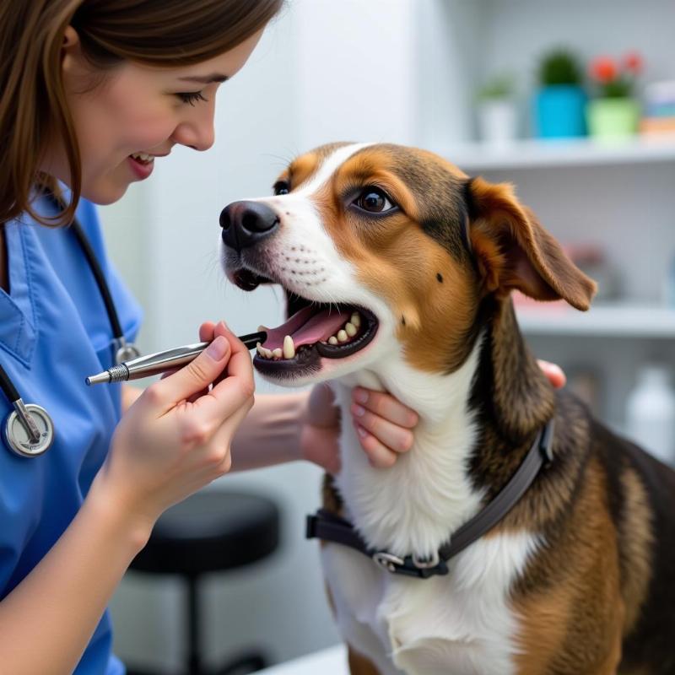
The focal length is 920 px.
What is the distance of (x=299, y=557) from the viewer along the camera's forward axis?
9.53ft

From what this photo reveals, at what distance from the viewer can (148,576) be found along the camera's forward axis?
274 cm

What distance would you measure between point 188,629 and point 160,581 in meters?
0.45

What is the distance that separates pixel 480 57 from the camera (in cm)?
277

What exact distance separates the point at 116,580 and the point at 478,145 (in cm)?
209

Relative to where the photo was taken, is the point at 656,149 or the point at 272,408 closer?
the point at 272,408

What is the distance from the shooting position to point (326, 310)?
1104 millimetres

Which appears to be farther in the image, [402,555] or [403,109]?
[403,109]

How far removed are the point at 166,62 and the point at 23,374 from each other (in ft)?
1.24

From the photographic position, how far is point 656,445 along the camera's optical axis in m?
2.41

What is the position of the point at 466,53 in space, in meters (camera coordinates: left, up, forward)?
(-0.38, 0.84, 2.70)

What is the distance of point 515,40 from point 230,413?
2143mm

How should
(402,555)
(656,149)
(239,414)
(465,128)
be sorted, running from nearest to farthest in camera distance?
(239,414), (402,555), (656,149), (465,128)

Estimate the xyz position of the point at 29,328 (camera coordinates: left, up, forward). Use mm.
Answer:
(349, 10, 1042)

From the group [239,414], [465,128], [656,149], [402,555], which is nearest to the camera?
[239,414]

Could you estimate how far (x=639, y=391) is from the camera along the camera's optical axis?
246 cm

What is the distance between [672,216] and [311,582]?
1.54 meters

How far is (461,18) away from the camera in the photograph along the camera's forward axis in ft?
8.70

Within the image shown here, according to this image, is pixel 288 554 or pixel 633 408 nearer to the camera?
pixel 633 408

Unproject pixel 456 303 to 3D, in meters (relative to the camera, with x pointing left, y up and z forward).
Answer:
(-0.14, 0.04, 1.12)

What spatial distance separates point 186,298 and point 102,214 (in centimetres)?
35

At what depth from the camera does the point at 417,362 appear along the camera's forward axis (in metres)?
1.12

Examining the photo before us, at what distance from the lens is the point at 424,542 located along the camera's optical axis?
3.61 feet
